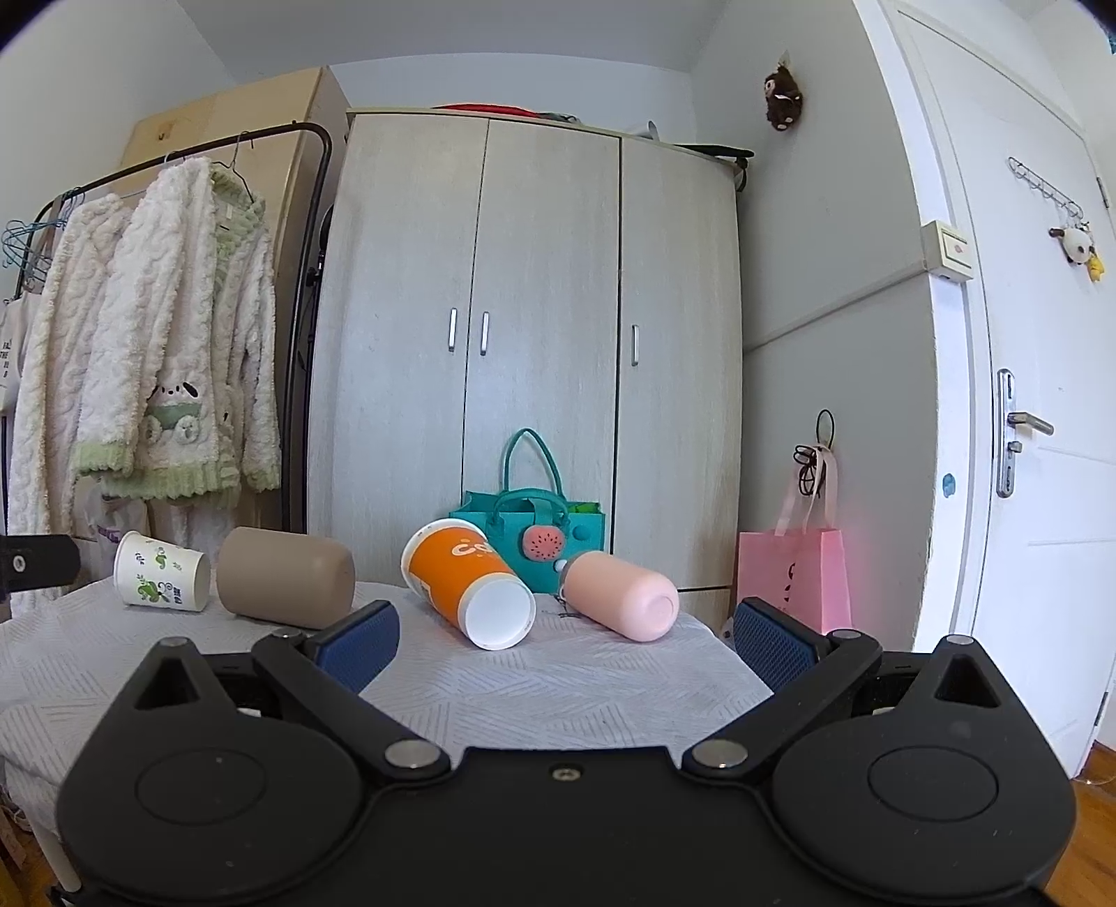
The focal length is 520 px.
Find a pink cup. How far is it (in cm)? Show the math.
Position in the image: (621, 594)
Endpoints: (600, 624), (630, 564)
Size in the image = sqrt((630 - 600)^2 + (624 - 564)^2) = 67 px
True size: about 5.6 cm
Depth = focal length * true size / size in the image = 520 * 5.6 / 67 = 43.5 cm
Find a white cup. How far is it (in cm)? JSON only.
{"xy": [162, 583], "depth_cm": 33.1}
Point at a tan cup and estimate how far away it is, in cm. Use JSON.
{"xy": [287, 587], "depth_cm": 35.1}
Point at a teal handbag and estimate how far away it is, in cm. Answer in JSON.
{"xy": [527, 524], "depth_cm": 95.3}
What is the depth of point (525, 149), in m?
1.10
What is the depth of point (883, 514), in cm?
77.4
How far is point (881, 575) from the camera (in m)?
0.76
